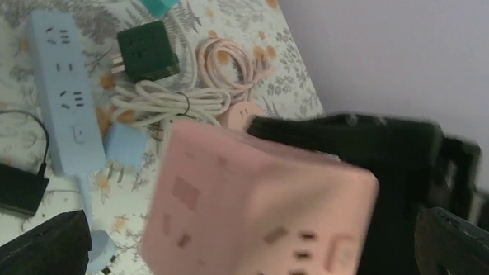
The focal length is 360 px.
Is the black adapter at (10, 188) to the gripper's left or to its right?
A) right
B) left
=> B
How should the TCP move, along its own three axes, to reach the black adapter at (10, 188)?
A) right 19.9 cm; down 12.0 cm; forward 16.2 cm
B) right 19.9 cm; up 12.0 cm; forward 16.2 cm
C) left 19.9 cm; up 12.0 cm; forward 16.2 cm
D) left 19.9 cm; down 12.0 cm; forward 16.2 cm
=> D
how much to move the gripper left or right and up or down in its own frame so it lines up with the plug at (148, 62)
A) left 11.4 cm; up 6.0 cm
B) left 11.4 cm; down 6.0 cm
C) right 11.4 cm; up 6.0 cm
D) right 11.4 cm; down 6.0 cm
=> B
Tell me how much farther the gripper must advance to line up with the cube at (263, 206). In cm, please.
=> 0.9 cm.
